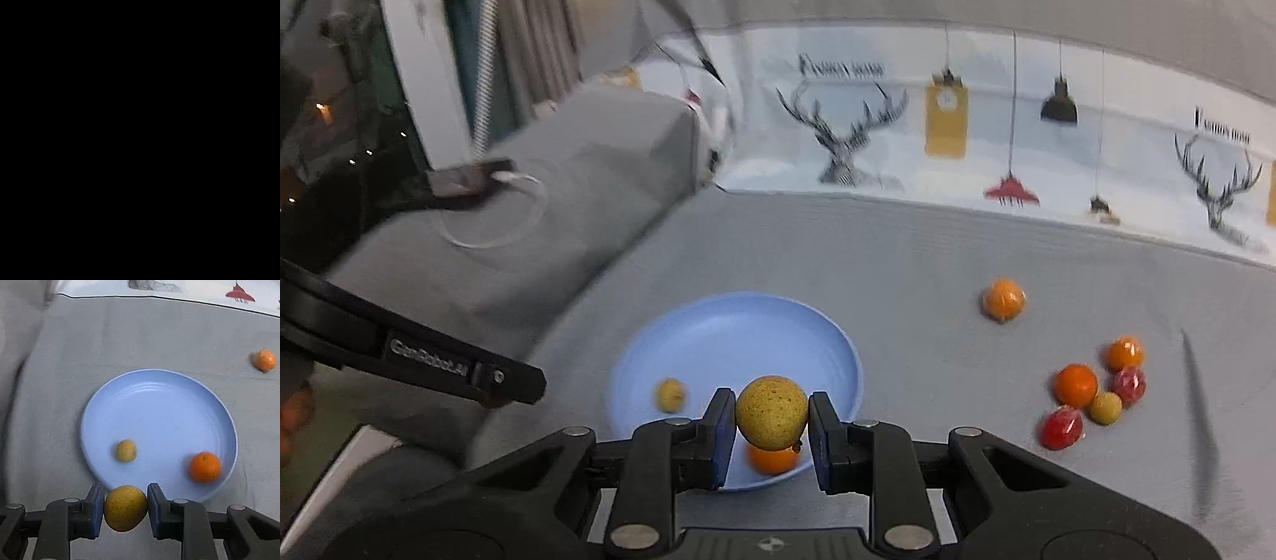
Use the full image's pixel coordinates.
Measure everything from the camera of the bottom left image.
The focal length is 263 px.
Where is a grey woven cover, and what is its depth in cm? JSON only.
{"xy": [169, 331], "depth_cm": 46.0}
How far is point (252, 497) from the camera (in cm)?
30.4
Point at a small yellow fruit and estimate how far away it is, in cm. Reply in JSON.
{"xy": [126, 450], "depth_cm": 30.4}
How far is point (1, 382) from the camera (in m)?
0.272
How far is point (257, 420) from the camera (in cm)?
37.0
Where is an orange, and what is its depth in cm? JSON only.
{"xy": [205, 467], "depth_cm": 29.4}
